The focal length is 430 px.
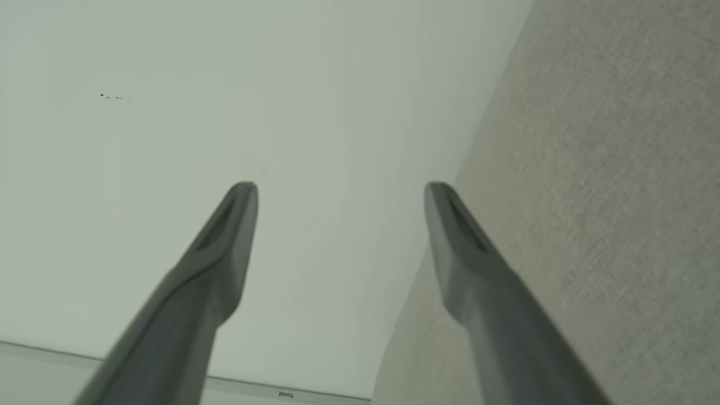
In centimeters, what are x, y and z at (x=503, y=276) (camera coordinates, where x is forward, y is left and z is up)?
(8.0, -2.6, -1.4)

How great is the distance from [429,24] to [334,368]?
863 millimetres

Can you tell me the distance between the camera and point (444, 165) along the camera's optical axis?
2.247 feet

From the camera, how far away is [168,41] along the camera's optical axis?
570 millimetres

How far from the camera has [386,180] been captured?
0.709m

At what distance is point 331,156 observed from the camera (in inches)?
26.96

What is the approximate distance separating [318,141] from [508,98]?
0.354 metres

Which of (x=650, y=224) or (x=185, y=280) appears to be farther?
(x=650, y=224)

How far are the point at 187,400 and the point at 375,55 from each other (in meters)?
0.562

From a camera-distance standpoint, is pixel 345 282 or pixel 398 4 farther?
pixel 345 282

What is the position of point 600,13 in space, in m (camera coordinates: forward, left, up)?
(0.251, -0.146, 0.115)

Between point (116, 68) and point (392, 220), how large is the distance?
510 mm

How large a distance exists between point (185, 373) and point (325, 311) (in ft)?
2.966

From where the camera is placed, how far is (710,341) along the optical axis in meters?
0.162

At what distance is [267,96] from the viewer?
24.47 inches

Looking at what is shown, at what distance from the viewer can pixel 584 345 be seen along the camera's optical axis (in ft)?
0.745

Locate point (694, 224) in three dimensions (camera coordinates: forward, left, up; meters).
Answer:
(0.173, -0.134, -0.009)

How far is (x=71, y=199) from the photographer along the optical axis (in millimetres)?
762

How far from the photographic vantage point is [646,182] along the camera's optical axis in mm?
200

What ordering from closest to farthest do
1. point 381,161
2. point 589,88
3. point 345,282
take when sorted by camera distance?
point 589,88
point 381,161
point 345,282

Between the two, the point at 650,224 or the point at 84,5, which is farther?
the point at 84,5

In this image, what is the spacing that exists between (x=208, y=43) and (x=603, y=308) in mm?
561

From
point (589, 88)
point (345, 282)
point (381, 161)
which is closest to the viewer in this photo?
point (589, 88)
